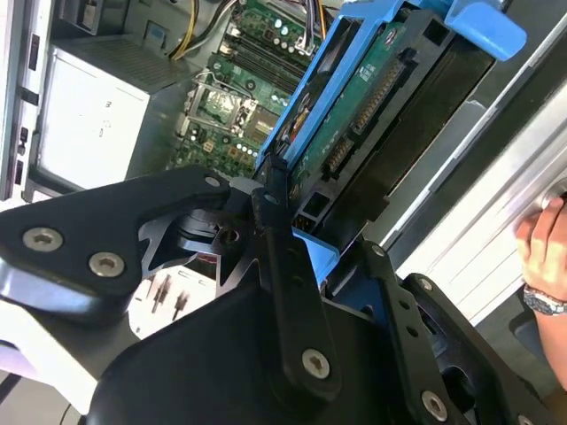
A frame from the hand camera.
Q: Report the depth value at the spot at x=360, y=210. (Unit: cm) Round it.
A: Approximately 13cm
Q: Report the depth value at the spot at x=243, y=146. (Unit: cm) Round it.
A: Approximately 44cm
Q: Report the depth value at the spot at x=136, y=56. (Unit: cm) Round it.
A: Approximately 34cm
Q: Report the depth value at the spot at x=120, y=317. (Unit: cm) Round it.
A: Approximately 7cm
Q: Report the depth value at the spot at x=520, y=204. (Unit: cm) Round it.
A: Approximately 47cm
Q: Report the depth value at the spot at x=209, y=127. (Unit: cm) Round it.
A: Approximately 43cm
